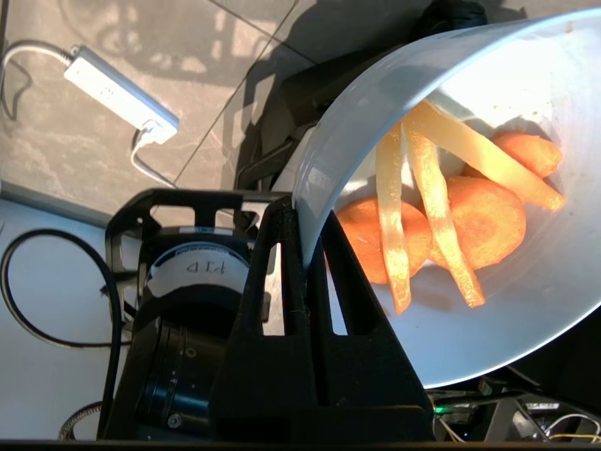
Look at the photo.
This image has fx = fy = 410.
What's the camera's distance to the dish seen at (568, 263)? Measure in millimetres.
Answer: approximately 152 mm
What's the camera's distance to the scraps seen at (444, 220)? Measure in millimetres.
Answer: approximately 151 mm
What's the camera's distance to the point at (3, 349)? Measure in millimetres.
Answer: approximately 730 mm
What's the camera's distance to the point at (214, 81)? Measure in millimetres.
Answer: approximately 738 mm
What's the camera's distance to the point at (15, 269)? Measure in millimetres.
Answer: approximately 828 mm
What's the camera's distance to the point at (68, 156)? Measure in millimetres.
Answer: approximately 859 mm
